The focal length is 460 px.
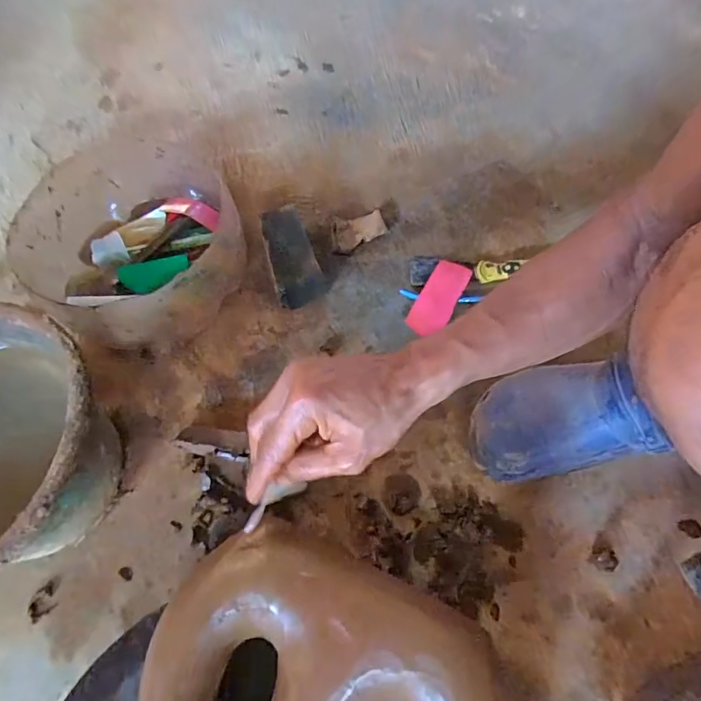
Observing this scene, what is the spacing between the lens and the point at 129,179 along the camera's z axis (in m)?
0.58

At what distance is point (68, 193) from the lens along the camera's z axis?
571 mm

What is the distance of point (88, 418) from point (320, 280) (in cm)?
30.5

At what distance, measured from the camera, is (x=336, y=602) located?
0.965 feet

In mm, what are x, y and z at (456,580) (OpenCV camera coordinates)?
(100, 219, 434)

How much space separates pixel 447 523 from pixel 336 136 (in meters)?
0.54

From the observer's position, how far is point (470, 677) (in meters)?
0.28

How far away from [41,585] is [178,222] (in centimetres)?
43.0

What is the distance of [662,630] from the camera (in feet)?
1.32

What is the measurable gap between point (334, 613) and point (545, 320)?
0.25 meters

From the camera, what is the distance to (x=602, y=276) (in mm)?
335

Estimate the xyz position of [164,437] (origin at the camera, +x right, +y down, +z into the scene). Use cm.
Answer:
(-20.8, 9.7, 51.0)

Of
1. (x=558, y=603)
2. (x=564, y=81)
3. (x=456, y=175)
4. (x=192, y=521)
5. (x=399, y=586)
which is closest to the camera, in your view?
(x=399, y=586)

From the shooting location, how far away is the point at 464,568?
17.25 inches

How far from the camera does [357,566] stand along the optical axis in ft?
1.01

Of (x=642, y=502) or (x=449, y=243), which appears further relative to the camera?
(x=449, y=243)

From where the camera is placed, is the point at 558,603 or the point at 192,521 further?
the point at 192,521

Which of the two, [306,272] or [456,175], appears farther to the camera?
[456,175]

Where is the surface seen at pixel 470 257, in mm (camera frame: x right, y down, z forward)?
(156, -121, 596)

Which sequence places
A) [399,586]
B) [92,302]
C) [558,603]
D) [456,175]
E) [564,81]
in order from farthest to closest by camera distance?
[564,81] > [456,175] > [92,302] > [558,603] > [399,586]

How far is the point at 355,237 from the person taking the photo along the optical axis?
59.9 cm

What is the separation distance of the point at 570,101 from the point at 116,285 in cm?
76.0

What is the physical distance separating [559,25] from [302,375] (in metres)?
0.81
